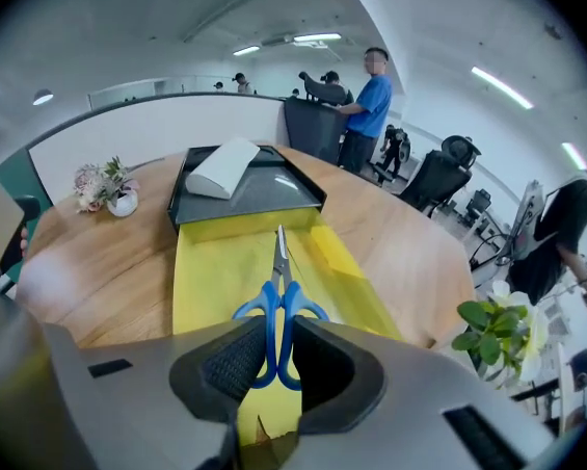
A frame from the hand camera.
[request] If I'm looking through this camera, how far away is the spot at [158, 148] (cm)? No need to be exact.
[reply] Around 41 cm.
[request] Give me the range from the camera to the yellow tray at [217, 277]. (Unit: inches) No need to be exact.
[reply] It's about 7 in away.
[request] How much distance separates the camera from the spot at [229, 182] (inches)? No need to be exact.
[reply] Roughly 8 in.
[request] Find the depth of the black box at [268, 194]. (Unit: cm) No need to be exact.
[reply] Maybe 22 cm.
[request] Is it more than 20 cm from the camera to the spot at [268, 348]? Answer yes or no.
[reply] no
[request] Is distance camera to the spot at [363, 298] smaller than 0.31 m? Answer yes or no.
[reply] yes
